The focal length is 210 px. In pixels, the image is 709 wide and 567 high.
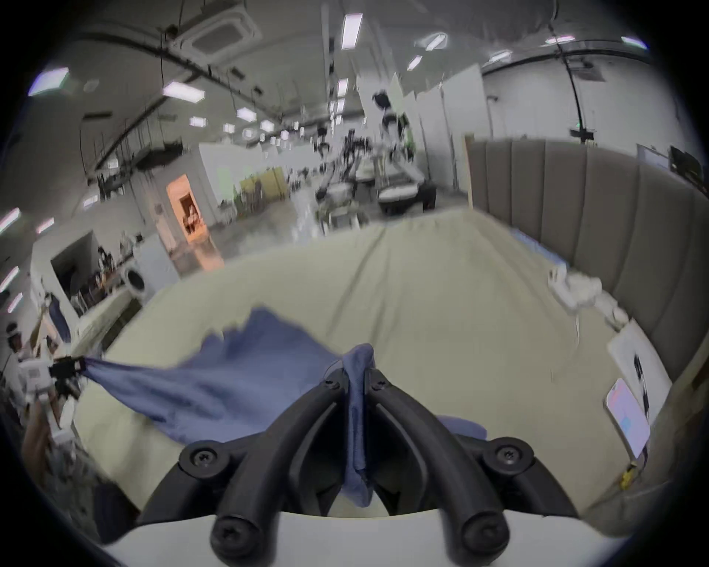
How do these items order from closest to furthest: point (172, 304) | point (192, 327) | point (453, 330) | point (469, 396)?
1. point (469, 396)
2. point (453, 330)
3. point (192, 327)
4. point (172, 304)

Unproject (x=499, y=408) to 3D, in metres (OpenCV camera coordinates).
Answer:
(0.210, 0.180, 0.221)

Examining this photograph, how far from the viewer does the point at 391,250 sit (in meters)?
0.706

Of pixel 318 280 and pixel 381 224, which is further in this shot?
pixel 381 224

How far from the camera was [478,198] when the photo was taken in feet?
2.774

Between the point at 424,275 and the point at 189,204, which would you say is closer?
the point at 424,275

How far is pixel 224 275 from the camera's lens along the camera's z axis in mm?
896

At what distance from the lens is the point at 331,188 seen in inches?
141.61

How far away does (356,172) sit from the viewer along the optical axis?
470.5 cm

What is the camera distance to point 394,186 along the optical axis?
2.364 metres

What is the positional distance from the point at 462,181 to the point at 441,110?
3.868 feet

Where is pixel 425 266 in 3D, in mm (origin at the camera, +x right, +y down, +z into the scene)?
(200, -49, 573)

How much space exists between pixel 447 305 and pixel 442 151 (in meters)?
3.545

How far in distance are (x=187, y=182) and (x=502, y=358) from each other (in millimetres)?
8636

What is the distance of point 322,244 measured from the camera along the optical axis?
914 millimetres

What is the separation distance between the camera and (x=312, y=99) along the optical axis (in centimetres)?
558.6

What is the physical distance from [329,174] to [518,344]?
3930 mm
